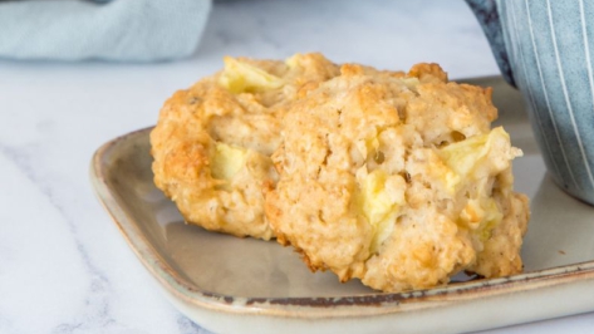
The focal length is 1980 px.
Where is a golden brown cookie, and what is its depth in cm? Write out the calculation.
Position in the image: (398, 180)
Edges: (278, 150), (526, 215)
Size in the image = √((526 - 278)² + (215 - 150)²) = 256 px
True size ≈ 4.7 cm
Distance from the camera = focal length × true size / size in the image = 1980 × 4.7 / 256 = 36.4 cm
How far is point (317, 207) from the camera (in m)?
0.362
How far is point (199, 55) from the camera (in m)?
0.496
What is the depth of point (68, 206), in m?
0.418
